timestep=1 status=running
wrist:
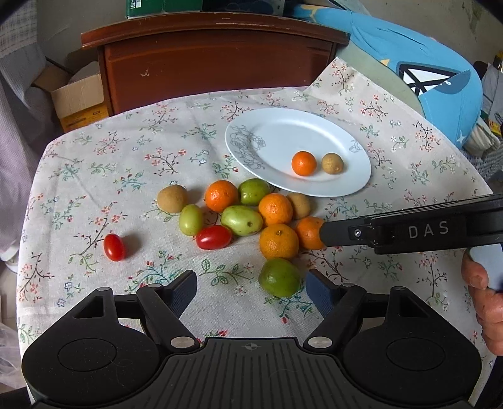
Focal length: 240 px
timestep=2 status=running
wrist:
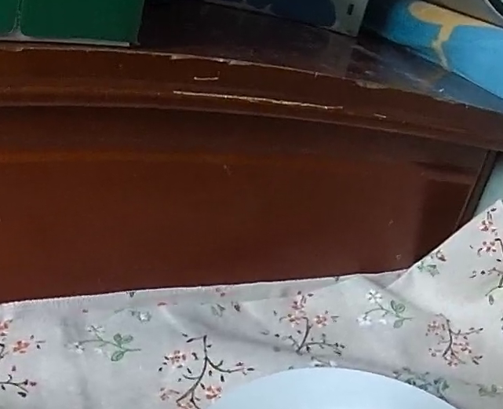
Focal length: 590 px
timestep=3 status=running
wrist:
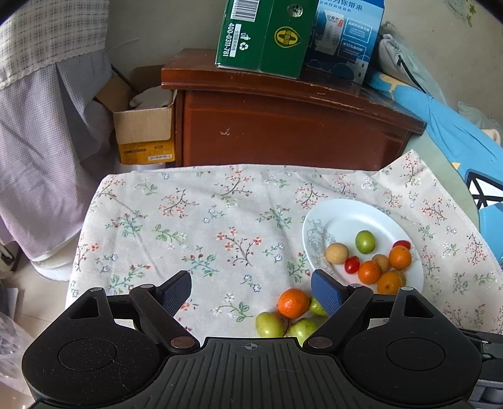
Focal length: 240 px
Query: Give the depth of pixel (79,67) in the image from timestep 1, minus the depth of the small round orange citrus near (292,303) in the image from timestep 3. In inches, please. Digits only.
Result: 9.8
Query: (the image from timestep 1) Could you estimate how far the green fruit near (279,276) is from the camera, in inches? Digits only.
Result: 6.6
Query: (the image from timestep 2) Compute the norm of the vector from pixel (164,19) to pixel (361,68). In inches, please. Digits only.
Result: 5.3
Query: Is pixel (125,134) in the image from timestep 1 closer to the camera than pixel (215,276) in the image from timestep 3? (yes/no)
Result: No.
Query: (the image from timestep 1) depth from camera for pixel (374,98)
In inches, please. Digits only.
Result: 13.7
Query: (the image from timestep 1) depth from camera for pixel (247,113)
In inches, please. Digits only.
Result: 13.3
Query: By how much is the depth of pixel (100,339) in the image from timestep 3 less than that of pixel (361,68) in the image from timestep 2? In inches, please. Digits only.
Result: 12.6
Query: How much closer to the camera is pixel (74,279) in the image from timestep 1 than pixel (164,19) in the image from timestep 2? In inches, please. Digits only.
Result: 8.9
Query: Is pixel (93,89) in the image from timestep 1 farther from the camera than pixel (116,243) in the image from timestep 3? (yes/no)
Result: Yes.
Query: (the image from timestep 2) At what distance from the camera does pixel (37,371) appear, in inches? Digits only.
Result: 11.6
